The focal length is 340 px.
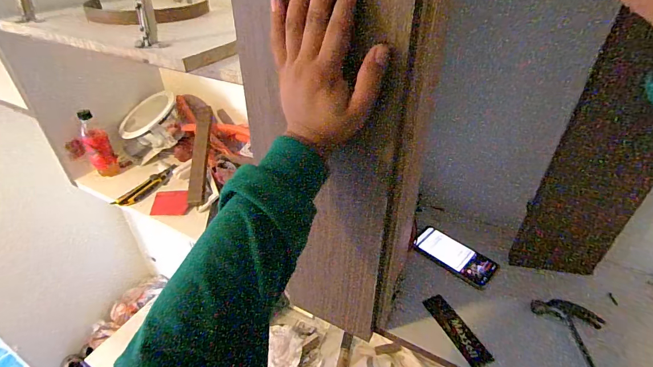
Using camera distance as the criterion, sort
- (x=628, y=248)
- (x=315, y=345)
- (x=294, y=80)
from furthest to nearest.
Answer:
(x=315, y=345)
(x=628, y=248)
(x=294, y=80)

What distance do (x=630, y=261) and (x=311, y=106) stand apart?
25.28 inches

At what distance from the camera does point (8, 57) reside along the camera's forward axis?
738 millimetres

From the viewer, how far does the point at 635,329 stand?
587mm

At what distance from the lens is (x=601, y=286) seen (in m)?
0.628

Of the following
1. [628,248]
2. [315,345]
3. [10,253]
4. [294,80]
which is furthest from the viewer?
[315,345]

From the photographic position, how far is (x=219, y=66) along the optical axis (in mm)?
498

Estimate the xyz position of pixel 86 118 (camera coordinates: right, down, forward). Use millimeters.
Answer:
(-598, -161, 849)

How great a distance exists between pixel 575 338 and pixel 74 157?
118.3 centimetres

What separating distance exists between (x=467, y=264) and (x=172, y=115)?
841 mm

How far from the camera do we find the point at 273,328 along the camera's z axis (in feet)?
3.968

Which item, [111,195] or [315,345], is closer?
[111,195]

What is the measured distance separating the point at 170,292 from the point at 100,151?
0.792m

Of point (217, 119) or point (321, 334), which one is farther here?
point (321, 334)

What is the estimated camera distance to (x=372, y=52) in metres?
0.296

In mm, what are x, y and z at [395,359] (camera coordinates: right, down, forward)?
(231, 592, 1143)

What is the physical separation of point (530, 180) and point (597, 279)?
0.222 m

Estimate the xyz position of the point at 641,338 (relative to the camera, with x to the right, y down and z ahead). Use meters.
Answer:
(0.538, 0.264, 0.580)

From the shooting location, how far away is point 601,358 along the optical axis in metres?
0.628

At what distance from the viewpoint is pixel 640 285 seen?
22.85 inches

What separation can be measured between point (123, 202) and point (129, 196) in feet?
0.070

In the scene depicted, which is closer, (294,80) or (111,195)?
(294,80)

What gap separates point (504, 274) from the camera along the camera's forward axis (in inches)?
26.38
